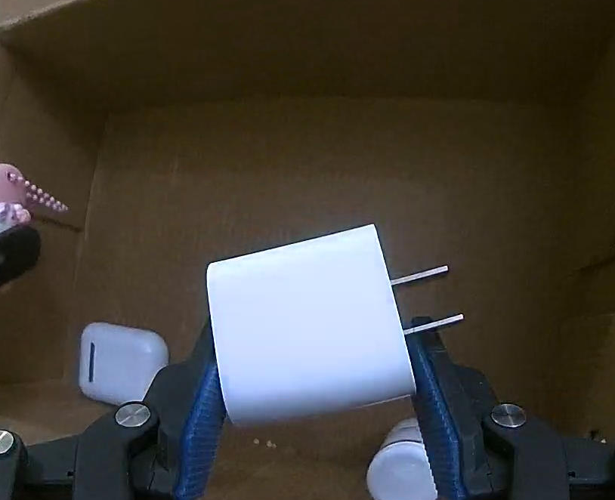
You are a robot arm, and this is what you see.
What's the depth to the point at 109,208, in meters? 0.260 meters from the camera.
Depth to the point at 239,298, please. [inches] Somewhere near 4.1 inches.
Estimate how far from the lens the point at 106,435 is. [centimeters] It's roughly 7.3 centimeters from the lens.
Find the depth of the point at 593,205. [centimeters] About 15.8 centimeters from the camera.
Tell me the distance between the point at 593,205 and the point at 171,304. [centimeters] Somewhere around 20.3 centimeters.
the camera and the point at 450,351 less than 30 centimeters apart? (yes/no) yes
